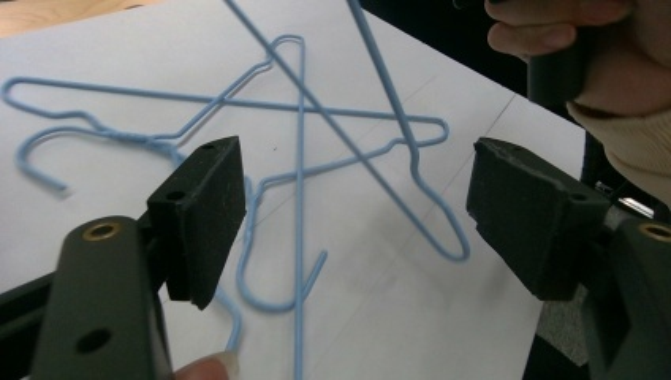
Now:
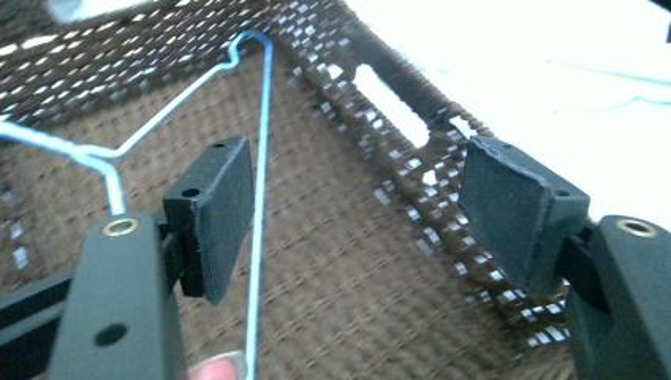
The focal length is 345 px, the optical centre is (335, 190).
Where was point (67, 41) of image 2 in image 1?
out of view
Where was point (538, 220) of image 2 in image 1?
on the gripper
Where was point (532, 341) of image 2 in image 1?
out of view
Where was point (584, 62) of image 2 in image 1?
[344, 105]
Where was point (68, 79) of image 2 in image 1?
out of view
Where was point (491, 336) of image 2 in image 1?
out of view
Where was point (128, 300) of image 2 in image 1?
on the gripper
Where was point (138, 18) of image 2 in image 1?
out of view
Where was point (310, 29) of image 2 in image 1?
out of view
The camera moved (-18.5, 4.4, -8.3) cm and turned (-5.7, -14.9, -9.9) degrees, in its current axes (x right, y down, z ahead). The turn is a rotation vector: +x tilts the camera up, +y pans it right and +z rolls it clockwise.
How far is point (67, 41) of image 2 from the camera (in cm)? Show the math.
Match in image 1: out of view, so can't triangulate
Estimated depth ≈ 26.1 cm
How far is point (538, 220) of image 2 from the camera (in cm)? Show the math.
Match in image 1: it moves with the camera, so can't triangulate
Estimated depth ≈ 8.1 cm
